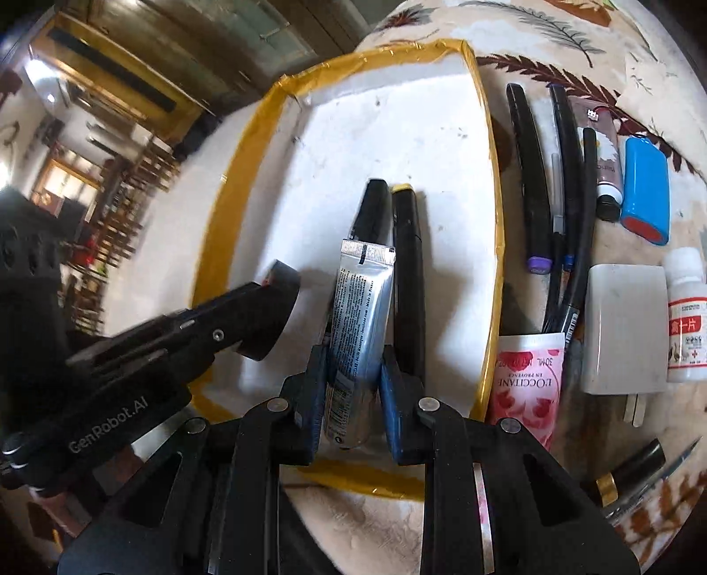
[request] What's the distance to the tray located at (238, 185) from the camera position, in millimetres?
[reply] 198
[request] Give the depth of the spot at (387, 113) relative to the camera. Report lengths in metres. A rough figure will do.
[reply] 0.18
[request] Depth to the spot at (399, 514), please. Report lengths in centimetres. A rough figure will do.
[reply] 11
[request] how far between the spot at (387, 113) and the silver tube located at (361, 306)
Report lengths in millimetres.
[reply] 169
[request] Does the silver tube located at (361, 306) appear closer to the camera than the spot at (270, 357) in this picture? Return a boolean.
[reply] true
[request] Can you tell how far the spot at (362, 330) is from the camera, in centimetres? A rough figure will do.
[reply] 10
